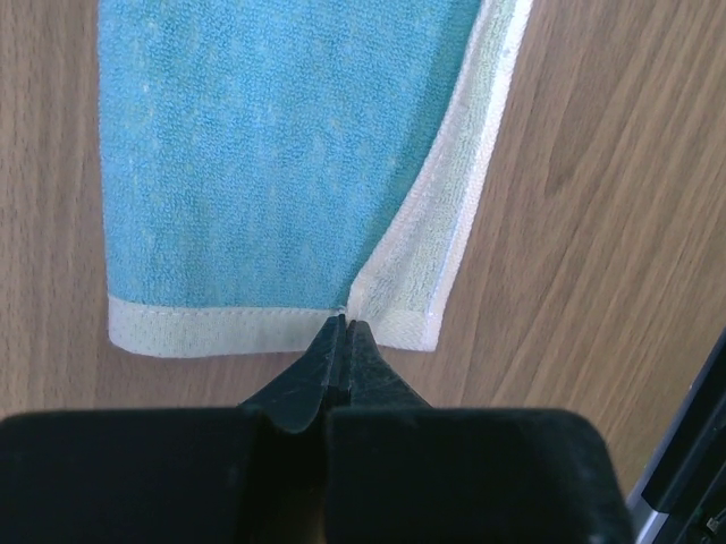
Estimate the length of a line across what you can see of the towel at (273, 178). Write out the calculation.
Actual size ≈ 12.5 cm
Opposite edges: (102, 178), (483, 178)
Size in the image = 483 − 102 = 381 px
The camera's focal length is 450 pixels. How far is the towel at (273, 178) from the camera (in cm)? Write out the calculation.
Distance from the camera = focal length × actual size / size in the image = 450 × 12.5 / 381 = 14.8 cm
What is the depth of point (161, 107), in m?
0.13
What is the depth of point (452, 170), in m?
0.15
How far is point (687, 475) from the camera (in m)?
0.24
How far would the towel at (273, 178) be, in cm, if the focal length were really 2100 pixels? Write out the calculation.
Distance from the camera = focal length × actual size / size in the image = 2100 × 12.5 / 381 = 68.9 cm
